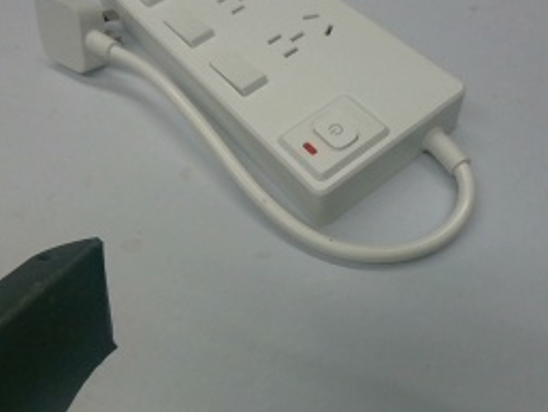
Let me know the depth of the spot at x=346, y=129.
Approx. 0.190 m
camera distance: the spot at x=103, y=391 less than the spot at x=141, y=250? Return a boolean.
True
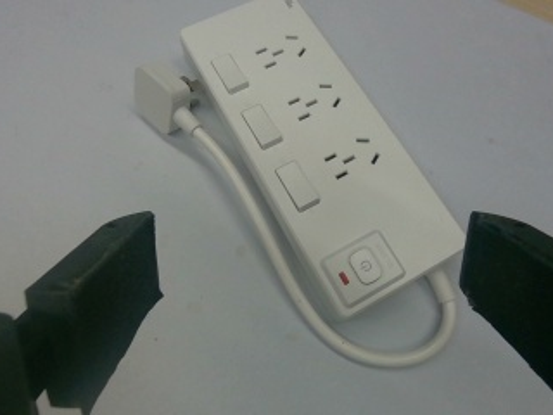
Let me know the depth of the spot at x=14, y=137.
Approx. 0.250 m
